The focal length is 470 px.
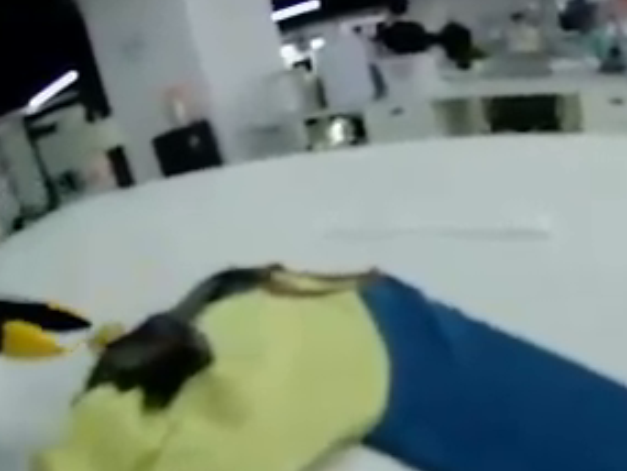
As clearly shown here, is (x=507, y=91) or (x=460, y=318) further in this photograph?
(x=507, y=91)

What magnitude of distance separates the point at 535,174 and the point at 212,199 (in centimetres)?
69.5

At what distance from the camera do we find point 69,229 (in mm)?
1264

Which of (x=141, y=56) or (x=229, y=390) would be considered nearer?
(x=229, y=390)

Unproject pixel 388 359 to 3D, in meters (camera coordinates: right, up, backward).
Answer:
(0.056, -0.091, -0.328)

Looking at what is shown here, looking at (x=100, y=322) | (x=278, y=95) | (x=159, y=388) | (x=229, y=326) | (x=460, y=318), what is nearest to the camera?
(x=159, y=388)

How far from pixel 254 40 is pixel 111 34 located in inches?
42.21

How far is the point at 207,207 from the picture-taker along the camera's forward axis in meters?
0.970

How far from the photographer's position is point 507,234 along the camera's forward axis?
0.502 meters

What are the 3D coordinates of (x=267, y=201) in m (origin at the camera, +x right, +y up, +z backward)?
(-0.089, 0.067, -0.892)

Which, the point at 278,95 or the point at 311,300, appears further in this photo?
the point at 278,95

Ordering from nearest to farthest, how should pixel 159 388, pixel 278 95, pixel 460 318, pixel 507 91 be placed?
pixel 159 388 → pixel 460 318 → pixel 507 91 → pixel 278 95

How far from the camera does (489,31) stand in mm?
5828

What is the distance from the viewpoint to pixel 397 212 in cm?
65.0

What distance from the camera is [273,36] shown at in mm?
3446

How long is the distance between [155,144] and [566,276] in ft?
9.551

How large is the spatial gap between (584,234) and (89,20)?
3.685 m

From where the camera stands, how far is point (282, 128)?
3.352 meters

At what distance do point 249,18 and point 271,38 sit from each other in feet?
0.857

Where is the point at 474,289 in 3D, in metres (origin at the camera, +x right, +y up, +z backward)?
(0.148, -0.046, -0.405)

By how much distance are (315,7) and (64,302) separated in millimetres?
6237

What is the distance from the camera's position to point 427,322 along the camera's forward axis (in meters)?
0.362

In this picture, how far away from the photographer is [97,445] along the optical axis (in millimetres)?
257
